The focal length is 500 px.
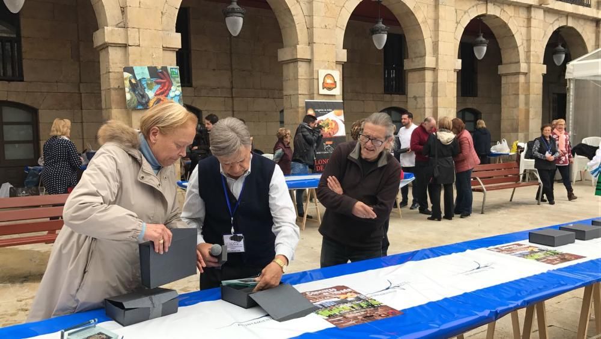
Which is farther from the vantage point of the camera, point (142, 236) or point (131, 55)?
point (131, 55)

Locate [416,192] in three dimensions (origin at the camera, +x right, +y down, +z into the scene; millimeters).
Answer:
(2035, 400, 8664)

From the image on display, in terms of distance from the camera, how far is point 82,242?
2008 millimetres

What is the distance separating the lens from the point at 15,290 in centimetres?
457

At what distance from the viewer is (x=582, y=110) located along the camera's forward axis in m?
12.9

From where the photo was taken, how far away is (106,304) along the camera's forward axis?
2.02 metres

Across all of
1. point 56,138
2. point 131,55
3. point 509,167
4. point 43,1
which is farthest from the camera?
point 43,1

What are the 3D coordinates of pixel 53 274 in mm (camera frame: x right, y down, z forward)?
(-1019, 432, 2045)

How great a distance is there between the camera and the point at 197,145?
848cm

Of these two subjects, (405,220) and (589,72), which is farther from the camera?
(589,72)

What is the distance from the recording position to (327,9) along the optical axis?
9.91 meters

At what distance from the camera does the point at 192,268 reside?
207 centimetres

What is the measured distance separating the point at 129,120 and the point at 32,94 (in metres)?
4.30

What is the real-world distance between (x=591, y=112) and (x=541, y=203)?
5.18m

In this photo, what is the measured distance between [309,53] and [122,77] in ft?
12.0

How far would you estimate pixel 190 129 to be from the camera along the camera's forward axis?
7.01ft

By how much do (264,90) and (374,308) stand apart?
11.9m

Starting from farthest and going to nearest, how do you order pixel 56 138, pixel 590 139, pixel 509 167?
pixel 590 139 → pixel 509 167 → pixel 56 138

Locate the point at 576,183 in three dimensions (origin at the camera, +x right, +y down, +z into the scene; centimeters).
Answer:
(665, 35, 1192)

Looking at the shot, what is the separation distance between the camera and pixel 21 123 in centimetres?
1083

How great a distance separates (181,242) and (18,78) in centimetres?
1053

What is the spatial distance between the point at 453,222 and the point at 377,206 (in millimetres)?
4867

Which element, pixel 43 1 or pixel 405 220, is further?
pixel 43 1
